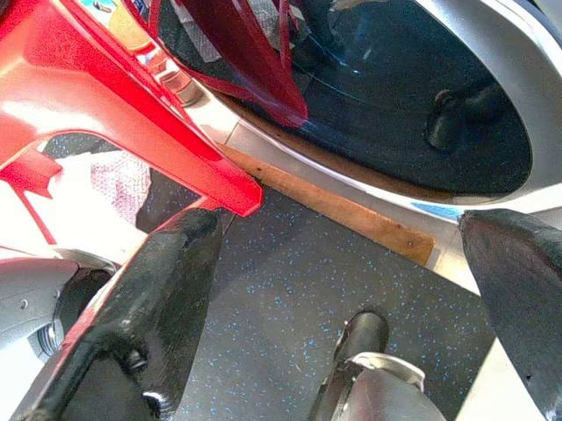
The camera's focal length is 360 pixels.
### Is distance camera to the surface at 304,288 smaller than 30 centimeters? (Y/N)
N

### How far off is the surface at 164,370 from whoever took this picture?
Roughly 6.4 centimeters

### how far away is the surface at 276,204 from the surface at 32,16
Roughly 45.4 centimeters

### For the surface at 47,260 and the surface at 276,204, which is farther from the camera?
The surface at 276,204

### what is distance of the surface at 323,105 to the camera
Roughly 60.9 centimeters

### Distance of the surface at 32,16 from the lens?
Roughly 25.6 centimeters

### Need depth of the surface at 506,310 from the camera.
Roughly 8.2 centimeters

